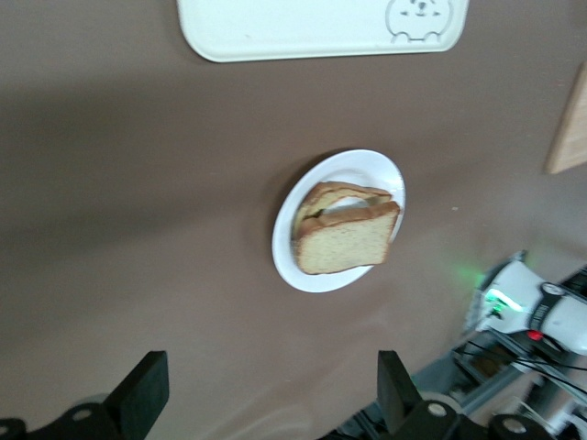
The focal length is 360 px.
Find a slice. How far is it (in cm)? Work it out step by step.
Location: (337, 242)
Edges: (295, 250), (392, 230)
Size in pixels = sqrt((392 - 295)^2 + (250 - 230)^2) = 99 px
Real size ≈ 13.7 cm
Depth = focal length * real size / size in pixels = 360 * 13.7 / 99 = 49.8 cm
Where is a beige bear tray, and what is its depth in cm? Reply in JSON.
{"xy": [225, 31], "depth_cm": 34.4}
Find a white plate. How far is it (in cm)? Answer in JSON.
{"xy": [359, 167], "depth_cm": 48.2}
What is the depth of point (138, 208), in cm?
37.7
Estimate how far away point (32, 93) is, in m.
0.292
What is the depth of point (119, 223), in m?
0.374
